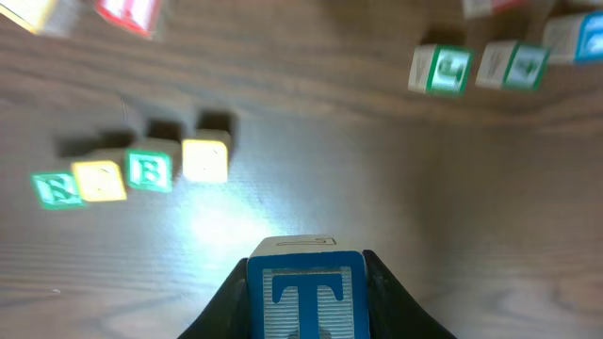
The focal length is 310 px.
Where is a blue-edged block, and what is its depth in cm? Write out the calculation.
Position in the image: (306, 269)
Opposite edges: (249, 287), (366, 287)
Span in the image = 366 - 249 = 117 px
Real span ≈ 3.0 cm
Distance from the camera = focal length · real span / span in the image = 310 · 3.0 / 117 = 7.9 cm
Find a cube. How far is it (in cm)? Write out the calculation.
Position in the image: (440, 67)
Opposite edges: (411, 65), (468, 73)
Span in the image = √((468 - 411)² + (73 - 65)²) = 58 px
Real span ≈ 4.1 cm
Distance from the camera = focal length · real span / span in the image = 310 · 4.1 / 58 = 21.9 cm
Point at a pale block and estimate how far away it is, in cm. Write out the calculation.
Position in the image: (205, 147)
Opposite edges: (206, 130), (206, 182)
Span in the image = 182 - 130 = 52 px
Real span ≈ 3.9 cm
Distance from the camera = focal length · real span / span in the image = 310 · 3.9 / 52 = 23.2 cm
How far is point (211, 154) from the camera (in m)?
0.22
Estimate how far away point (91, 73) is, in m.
0.22
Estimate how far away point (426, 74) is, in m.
0.22
